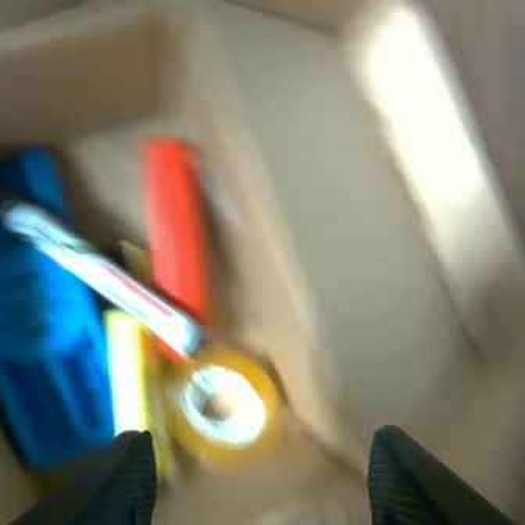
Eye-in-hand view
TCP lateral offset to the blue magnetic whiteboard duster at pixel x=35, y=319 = 10.3 cm left
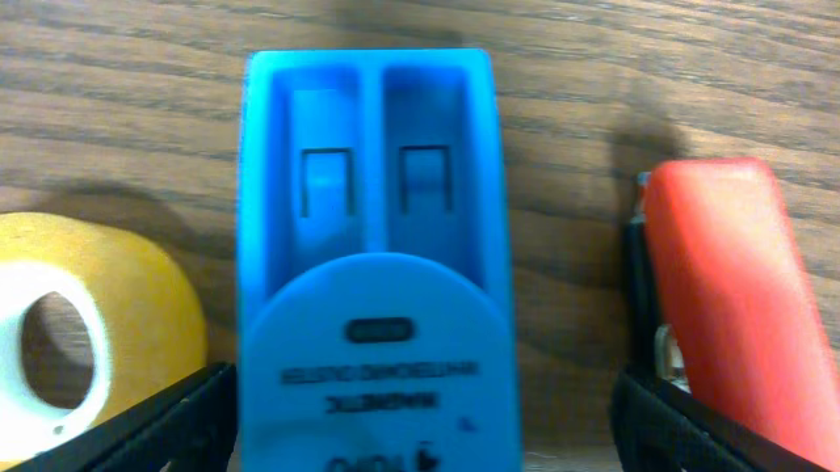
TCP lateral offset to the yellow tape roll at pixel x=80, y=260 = 6.6 cm left
